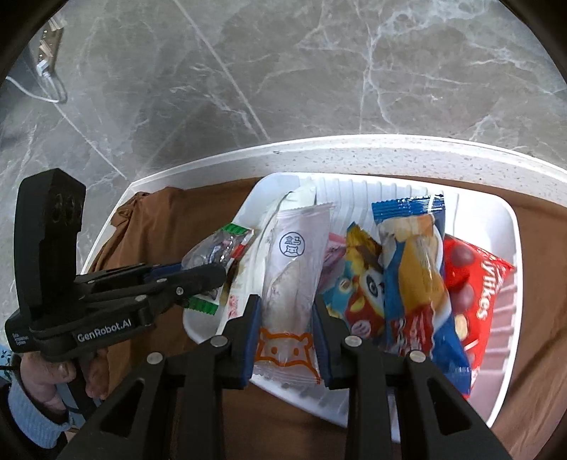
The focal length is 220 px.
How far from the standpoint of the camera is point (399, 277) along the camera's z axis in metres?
0.110

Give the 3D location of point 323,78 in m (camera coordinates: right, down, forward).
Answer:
(0.032, -0.136, 0.138)

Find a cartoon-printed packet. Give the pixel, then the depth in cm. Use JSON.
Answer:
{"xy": [358, 283], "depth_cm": 12.2}

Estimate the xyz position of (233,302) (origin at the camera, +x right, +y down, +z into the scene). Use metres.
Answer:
(-0.042, 0.048, 0.171)

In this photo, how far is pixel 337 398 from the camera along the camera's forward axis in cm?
11.7

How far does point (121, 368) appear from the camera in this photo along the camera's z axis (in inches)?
9.02

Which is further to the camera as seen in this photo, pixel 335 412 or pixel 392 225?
pixel 392 225

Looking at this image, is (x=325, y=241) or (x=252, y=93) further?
(x=252, y=93)

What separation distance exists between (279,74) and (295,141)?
78 millimetres

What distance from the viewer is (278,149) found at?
22.1 cm

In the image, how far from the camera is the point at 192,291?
0.447 ft

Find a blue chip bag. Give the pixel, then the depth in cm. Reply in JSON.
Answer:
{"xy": [415, 262], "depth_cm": 10.3}

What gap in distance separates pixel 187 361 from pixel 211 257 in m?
0.103

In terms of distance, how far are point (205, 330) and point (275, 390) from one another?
0.296 ft

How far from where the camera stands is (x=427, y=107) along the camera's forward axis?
0.397ft

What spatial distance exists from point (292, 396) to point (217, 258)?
0.117 m

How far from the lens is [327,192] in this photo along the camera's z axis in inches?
8.64

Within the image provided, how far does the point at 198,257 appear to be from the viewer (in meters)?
0.166

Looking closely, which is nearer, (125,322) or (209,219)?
(125,322)

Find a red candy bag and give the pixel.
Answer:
[475,283]
